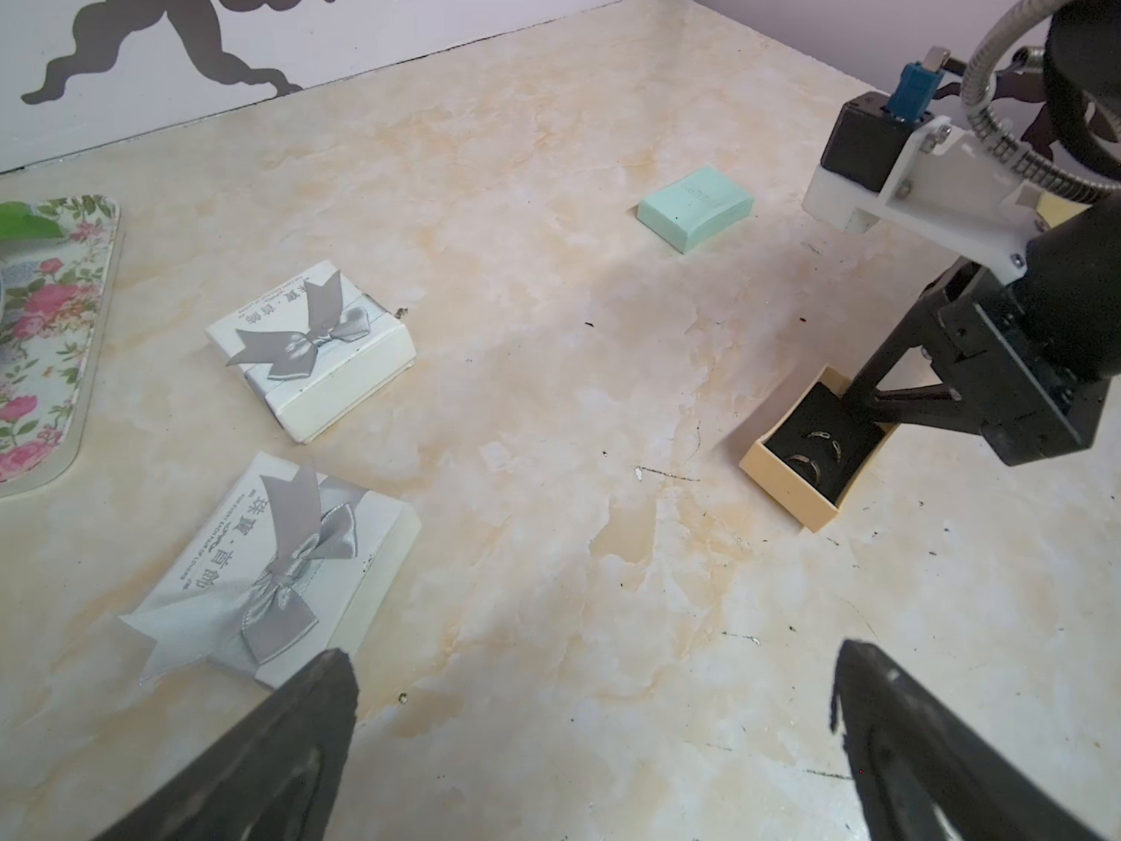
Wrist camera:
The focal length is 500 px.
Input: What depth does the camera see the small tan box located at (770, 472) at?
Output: 259 mm.
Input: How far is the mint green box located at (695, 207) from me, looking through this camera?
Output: 381 mm.
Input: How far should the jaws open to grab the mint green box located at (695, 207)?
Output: 51 mm.
